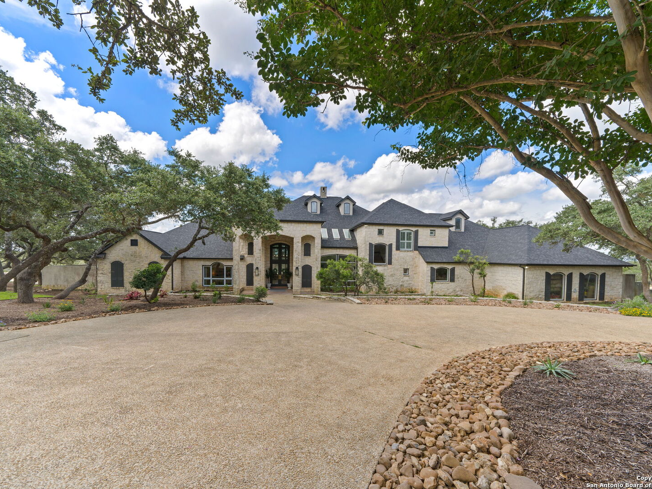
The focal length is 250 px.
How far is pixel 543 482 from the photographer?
6.55 feet

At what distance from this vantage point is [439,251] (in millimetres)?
18540

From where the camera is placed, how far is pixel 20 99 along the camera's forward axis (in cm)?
1083

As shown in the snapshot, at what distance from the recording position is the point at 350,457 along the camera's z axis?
7.67 ft

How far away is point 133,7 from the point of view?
396 cm

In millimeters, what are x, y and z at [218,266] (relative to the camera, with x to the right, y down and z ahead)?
(-8012, 1683, 18255)

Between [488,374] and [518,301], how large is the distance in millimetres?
12561

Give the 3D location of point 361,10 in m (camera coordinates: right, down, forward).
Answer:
(0.51, -3.47, 3.74)

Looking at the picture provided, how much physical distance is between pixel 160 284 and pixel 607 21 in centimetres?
1394

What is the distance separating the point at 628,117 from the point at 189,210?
11667 mm

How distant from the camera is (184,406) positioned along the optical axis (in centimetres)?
305

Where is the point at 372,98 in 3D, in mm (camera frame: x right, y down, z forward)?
(815, -2620, 4527)

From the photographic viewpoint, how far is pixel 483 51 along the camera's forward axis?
3.77 m

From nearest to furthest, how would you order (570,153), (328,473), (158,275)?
(328,473) → (570,153) → (158,275)

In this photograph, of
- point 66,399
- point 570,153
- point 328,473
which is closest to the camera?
point 328,473

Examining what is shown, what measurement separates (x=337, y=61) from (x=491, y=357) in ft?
18.9

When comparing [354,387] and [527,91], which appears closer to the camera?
[354,387]

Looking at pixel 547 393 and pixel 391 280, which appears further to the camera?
pixel 391 280

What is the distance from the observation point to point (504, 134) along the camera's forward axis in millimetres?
4002

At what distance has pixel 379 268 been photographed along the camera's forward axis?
18.1m

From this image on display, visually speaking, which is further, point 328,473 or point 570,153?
point 570,153

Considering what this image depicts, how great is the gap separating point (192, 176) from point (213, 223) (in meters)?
2.44

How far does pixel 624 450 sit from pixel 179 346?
658 cm
